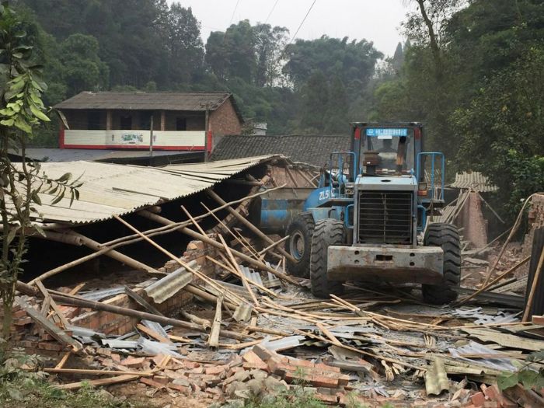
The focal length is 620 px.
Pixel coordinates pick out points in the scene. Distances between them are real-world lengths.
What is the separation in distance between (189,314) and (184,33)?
183 ft

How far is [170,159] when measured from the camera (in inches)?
1210

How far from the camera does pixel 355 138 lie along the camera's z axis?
10914 millimetres

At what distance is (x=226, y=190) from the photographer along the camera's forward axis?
17.7m

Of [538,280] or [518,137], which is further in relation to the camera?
[518,137]

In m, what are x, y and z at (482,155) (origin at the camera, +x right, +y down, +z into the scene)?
(6.87, -1.59, 20.03)

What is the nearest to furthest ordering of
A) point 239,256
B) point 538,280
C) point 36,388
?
point 36,388 < point 538,280 < point 239,256

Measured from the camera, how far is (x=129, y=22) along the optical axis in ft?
182

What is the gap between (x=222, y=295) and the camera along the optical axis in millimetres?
9117

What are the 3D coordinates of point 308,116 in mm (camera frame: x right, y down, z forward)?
(3436, -8174, 57281)

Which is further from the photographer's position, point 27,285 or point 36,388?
point 27,285

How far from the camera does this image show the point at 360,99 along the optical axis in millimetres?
68875

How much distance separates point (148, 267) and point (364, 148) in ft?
14.2

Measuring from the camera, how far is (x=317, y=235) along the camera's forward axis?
9.98 m

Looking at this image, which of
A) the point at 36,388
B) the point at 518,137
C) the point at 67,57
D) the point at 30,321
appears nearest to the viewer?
the point at 36,388

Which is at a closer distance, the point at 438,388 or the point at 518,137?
the point at 438,388

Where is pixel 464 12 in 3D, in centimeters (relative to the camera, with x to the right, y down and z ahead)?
(886, -885, 2836)

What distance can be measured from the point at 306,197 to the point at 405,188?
6.48 meters

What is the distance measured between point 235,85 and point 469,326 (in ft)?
181

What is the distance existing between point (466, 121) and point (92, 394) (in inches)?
672

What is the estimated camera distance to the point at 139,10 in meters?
57.0

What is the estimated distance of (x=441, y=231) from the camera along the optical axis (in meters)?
9.71

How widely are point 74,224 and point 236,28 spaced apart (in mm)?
67366
